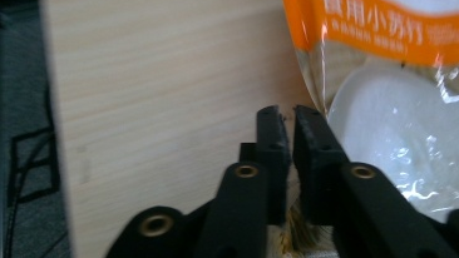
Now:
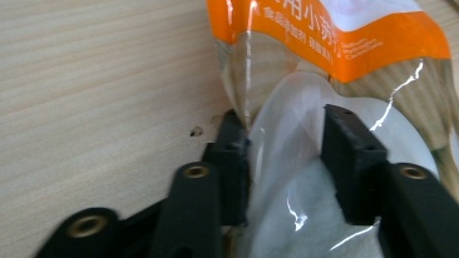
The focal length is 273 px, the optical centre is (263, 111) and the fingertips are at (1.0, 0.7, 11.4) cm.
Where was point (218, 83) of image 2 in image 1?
[301, 78]
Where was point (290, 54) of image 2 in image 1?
[356, 52]
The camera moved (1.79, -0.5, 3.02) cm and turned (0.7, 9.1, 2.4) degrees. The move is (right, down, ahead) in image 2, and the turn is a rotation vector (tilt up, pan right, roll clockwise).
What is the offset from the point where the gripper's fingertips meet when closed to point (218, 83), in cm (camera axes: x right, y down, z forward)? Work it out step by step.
Same point in image 1: (301, 78)
Lens distortion: small
Corrected for the turn = (301, 78) rotated by (-0.7, -9.1, -2.4) degrees = (256, 81)
Shift in x = 256 - 218 = 38 px
Pixels from centre = 256 - 263 = -7 px
Depth = (focal length × move right - pixels from centre × move ahead) / shift = (273 × 1.79 - (-7) × 3.02) / 38 = (488.67 - (-21.14)) / 38 = 509.81 / 38 = 13.4 cm
Right of the camera = (x - centre x) × depth / focal length = (218 - 263) × 13.4 / 273 = -2.2 cm
Down from the camera = (y - centre y) × depth / focal length = (83 - 111) × 13.4 / 273 = -1.4 cm
From the fingertips = (right, down, depth) - fingertips = (-2.2, -1.4, 13.4) - (1.0, 0.7, 11.4) = (-3.2, -2.1, 2.0) cm
Between the fingers? no
